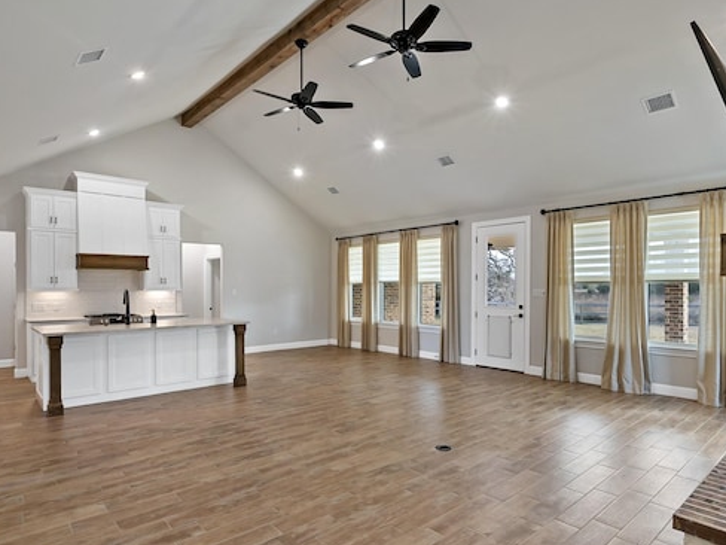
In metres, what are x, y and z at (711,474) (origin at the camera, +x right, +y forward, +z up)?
(1.82, 2.42, -1.05)

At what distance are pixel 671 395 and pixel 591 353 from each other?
42.0 inches

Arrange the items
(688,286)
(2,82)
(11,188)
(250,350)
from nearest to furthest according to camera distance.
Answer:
(2,82) < (688,286) < (11,188) < (250,350)

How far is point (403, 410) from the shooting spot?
5047 mm

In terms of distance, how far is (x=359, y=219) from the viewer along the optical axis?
9878 millimetres

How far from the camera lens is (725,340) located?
5259 mm

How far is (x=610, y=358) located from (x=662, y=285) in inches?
44.2

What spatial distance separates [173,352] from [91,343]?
0.94m

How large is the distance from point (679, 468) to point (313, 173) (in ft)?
23.5

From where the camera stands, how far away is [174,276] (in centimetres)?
827

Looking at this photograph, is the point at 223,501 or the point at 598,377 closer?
the point at 223,501

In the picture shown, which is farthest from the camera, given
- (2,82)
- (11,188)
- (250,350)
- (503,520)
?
(250,350)

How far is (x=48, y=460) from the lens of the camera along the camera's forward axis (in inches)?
141

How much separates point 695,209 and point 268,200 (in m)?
7.35

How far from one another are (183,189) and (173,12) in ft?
18.5

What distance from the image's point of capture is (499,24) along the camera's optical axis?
183 inches

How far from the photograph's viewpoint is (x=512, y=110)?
5657 millimetres

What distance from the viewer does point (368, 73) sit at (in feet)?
19.7

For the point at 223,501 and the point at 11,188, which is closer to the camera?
the point at 223,501

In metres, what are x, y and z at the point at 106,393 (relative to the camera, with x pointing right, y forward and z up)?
(-2.95, 5.36, -1.40)

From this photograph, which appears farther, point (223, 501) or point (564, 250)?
point (564, 250)

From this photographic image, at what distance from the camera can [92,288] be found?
25.4 feet

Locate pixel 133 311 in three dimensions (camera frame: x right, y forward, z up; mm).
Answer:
(-4038, 8225, -699)
